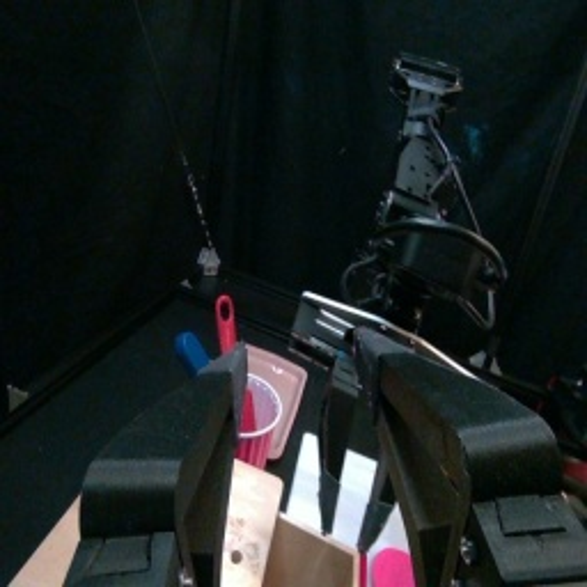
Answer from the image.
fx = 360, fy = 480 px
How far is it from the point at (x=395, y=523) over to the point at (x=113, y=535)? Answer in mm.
~451mm
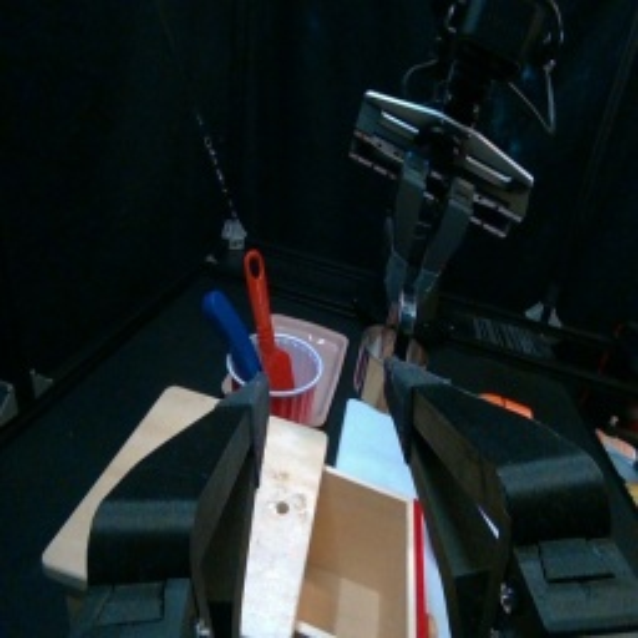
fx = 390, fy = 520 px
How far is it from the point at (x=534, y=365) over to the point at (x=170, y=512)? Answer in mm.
~747mm
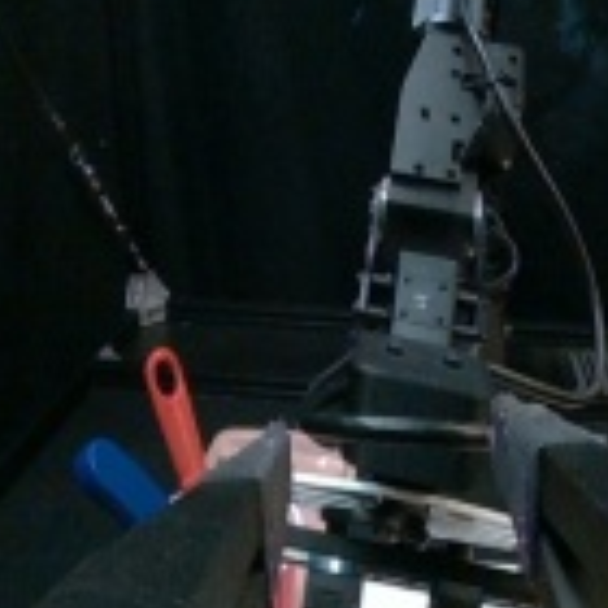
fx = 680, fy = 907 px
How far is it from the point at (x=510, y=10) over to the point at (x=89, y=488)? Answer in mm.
~665mm
